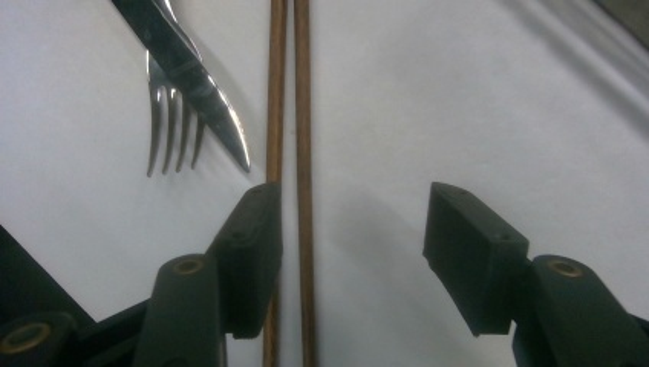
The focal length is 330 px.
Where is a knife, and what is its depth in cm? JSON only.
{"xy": [185, 72], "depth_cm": 13.6}
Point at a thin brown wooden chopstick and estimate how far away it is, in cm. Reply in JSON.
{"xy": [273, 159], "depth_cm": 13.6}
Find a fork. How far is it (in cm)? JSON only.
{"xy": [161, 87], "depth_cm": 13.8}
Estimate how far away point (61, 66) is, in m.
0.142
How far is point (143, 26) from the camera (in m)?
0.137
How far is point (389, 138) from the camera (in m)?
0.138
